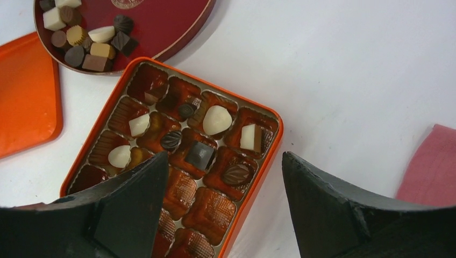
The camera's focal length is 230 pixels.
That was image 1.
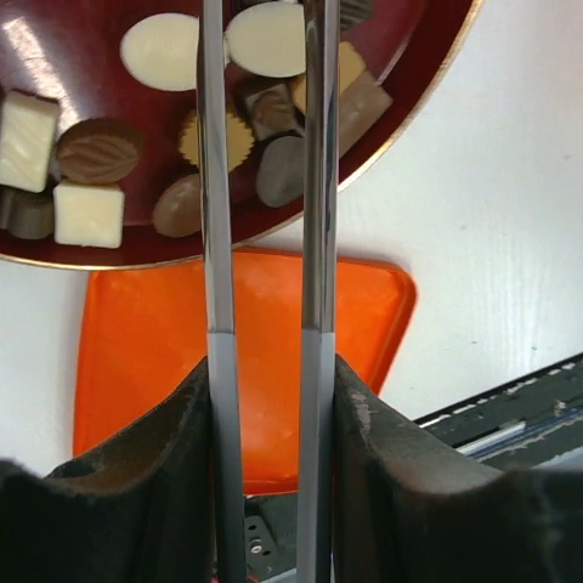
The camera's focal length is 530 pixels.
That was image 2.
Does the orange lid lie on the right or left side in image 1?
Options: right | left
left
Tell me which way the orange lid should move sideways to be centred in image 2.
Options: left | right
right
